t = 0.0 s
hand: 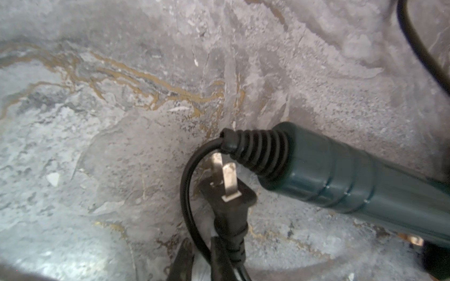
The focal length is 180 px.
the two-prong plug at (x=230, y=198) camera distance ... 9.0 centimeters
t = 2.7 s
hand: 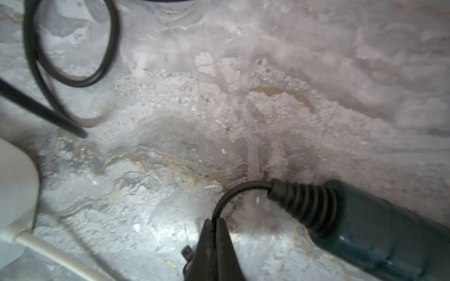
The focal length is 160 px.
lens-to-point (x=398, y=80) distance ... 8.7 centimeters
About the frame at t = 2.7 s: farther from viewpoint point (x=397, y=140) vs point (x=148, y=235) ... point (x=148, y=235)
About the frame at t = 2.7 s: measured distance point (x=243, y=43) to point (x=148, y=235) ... 14.4 centimeters
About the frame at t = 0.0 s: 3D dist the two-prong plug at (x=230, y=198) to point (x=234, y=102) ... 5.0 centimeters
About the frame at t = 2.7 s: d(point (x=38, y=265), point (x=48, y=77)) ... 15.6 centimeters
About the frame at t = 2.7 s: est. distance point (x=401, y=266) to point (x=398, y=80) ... 8.6 centimeters
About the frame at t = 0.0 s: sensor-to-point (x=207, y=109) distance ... 9.9 centimeters
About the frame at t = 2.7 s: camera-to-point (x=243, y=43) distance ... 9.9 centimeters
